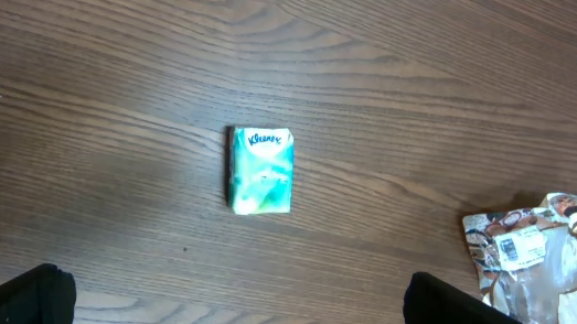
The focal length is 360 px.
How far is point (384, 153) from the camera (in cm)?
36.8
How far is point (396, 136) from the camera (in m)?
0.370
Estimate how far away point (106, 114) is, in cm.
30.2
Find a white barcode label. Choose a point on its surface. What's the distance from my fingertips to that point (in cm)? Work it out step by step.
Where the fingertips would meet: at (232, 286), depth ~ 9.5 cm
White barcode label: at (522, 243), depth ~ 37.7 cm
Ahead = object depth - fingertip depth = 37.7 - 9.5 = 28.2 cm
Right of the fingertips ~ 30.5 cm
Down from the fingertips ~ 5.5 cm
Total distance = sqrt(ahead**2 + right**2 + down**2) = sqrt(28.2**2 + 30.5**2 + 5.5**2) = 41.9 cm
